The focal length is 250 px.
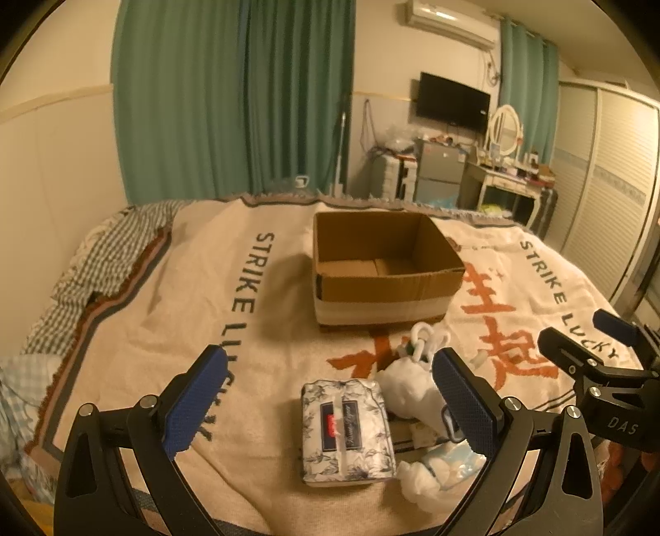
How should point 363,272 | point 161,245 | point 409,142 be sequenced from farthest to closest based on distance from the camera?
point 409,142 → point 161,245 → point 363,272

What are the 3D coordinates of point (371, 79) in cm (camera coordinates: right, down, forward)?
(37.3, -167.5, 165.3)

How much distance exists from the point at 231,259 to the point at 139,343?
0.265 meters

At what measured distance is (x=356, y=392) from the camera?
238mm

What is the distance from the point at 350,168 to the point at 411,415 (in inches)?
87.17

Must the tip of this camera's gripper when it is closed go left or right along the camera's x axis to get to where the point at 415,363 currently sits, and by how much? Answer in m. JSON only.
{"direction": "right", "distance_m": 0.107}

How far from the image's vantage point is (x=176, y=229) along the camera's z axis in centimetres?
56.7

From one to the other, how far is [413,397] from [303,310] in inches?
9.13

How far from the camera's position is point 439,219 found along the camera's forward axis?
2.253ft

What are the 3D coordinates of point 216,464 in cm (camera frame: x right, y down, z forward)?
(-12.0, 20.5, 20.3)

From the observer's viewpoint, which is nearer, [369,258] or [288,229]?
[369,258]

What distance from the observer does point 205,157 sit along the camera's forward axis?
130.7cm

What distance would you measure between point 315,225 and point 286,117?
79.01 inches

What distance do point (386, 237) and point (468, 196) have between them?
200.7 centimetres

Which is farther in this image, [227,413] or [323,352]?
[323,352]

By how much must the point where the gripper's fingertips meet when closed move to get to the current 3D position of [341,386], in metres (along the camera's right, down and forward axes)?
(0.015, 0.078, 0.116)

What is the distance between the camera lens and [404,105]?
1757mm

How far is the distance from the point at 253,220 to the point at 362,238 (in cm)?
30.2

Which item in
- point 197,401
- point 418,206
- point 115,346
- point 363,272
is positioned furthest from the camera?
point 418,206

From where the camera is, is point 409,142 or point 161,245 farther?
point 409,142

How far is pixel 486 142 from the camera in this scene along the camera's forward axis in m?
1.789

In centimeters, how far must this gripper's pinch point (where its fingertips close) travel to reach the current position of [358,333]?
26.0

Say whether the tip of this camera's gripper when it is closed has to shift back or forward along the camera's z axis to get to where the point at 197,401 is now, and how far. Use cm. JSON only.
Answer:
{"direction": "back", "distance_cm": 5.3}

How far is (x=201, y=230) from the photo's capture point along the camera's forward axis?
493 mm

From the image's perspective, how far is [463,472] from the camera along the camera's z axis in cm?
18.0

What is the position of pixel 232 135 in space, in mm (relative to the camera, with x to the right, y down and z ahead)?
(-733, -1105, 1659)

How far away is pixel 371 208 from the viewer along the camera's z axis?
0.686 metres
